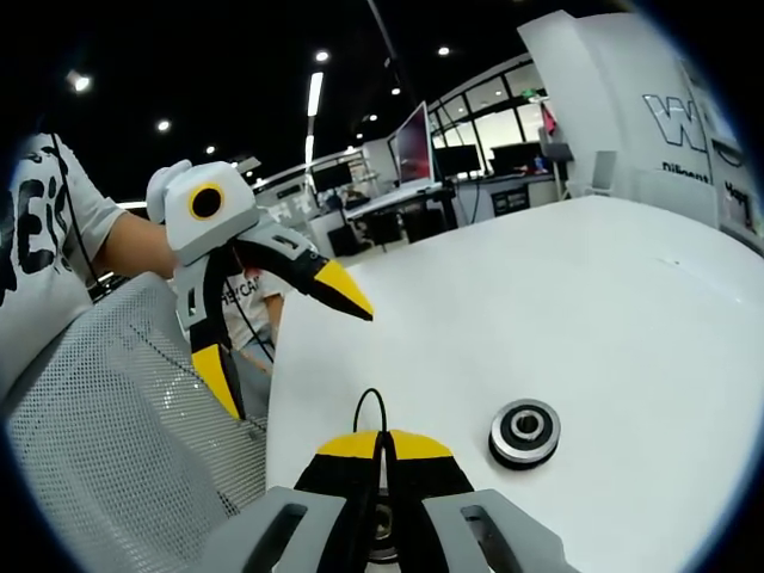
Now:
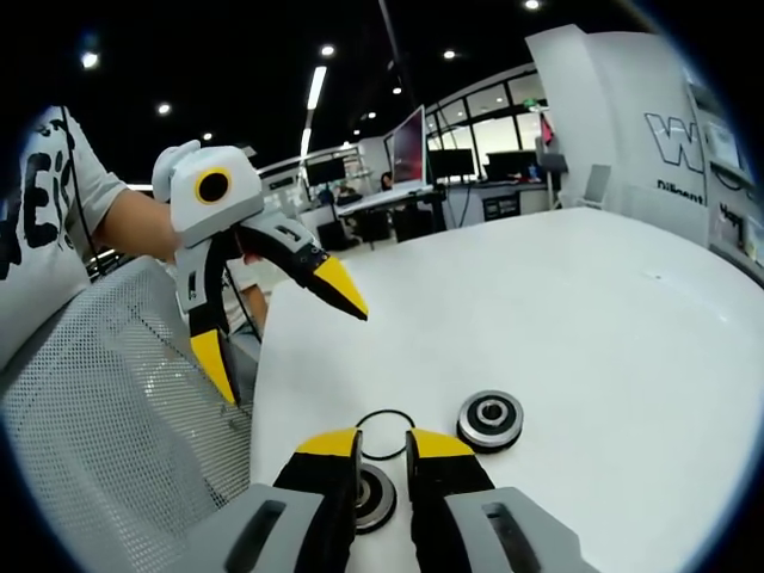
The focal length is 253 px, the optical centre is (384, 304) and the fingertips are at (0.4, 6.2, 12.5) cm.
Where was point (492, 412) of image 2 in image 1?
[527, 424]
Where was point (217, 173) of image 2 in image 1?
[210, 189]
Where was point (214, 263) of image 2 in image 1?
[212, 279]
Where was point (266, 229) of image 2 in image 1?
[263, 240]
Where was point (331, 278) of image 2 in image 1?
[334, 283]
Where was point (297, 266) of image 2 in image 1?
[298, 274]
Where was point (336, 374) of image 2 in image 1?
[350, 382]
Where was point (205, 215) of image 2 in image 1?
[201, 232]
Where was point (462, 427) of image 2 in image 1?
[495, 443]
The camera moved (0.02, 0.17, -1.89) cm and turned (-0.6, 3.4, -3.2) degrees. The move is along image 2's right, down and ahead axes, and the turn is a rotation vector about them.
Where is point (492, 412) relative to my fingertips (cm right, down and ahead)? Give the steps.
Match in image 1: (527, 424)
Lens distortion: too large to triangulate
Depth by eye ≈ 13.3 cm
Right of the camera ≈ 6.5 cm
Down from the camera ≈ 6.5 cm
From the fingertips = (right, down, depth) - fingertips = (6.5, 6.5, 13.3) - (0.4, 6.2, 12.5) = (6.1, 0.3, 0.8) cm
Between the fingers? no
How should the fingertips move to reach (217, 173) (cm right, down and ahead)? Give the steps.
Match in image 1: (210, 189)
Lens distortion: too large to triangulate
Depth by eye ≈ 13.1 cm
Right of the camera ≈ -11.6 cm
Down from the camera ≈ -9.2 cm
From the fingertips = (right, down, depth) - fingertips = (-11.6, -9.2, 13.1) - (0.4, 6.2, 12.5) = (-12.0, -15.4, 0.6) cm
Between the fingers? no
